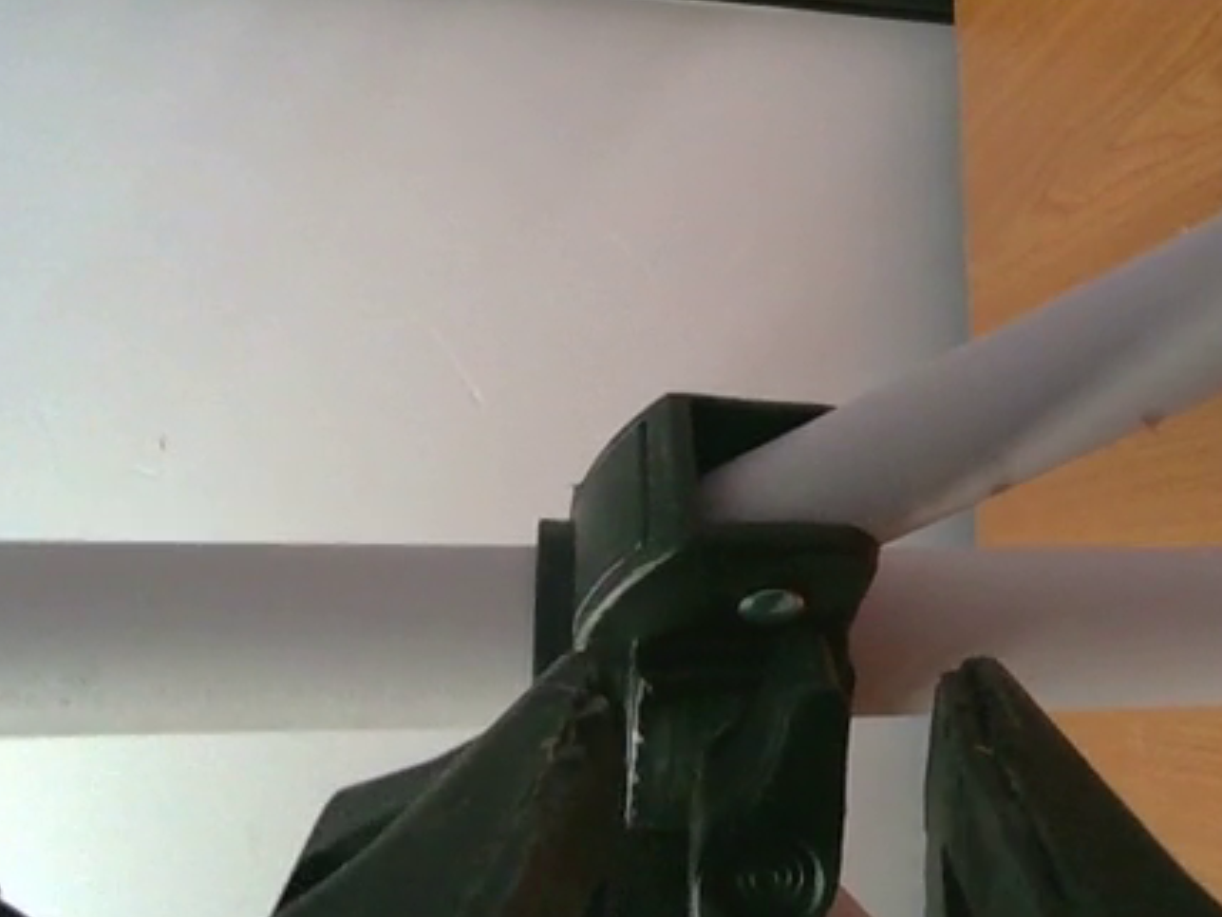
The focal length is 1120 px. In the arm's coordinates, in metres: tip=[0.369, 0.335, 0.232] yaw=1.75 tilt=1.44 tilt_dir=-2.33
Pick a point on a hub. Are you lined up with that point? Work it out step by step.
Hub: pixel (716, 551)
Going straight down, the gripper lands at: (785, 698)
Offset right in the image ≈ 0.006 m (measured parallel to the ground, though from here the point appears left of the landing spot)
Offset up in the image ≈ 0.011 m
Image right, in the arm's axes = (cos(yaw), sin(yaw)) = (cos(1.75), sin(1.75)) = (-0.178, 0.984)
Image up, in the arm's axes = (-sin(yaw), cos(yaw)) = (-0.984, -0.178)
Move = offset right × image right + offset up × image up = 0.006 × (-0.178, 0.984) + 0.011 × (-0.984, -0.178) = (-0.012, 0.004) m
Target = tip + move = (0.369, 0.335) + (-0.012, 0.004) = (0.357, 0.339) m
Length of the move = √((-0.012)² + 0.004²) = 0.013 m
Lined up (within 0.02 m)? 0.013 < 0.02, so yes
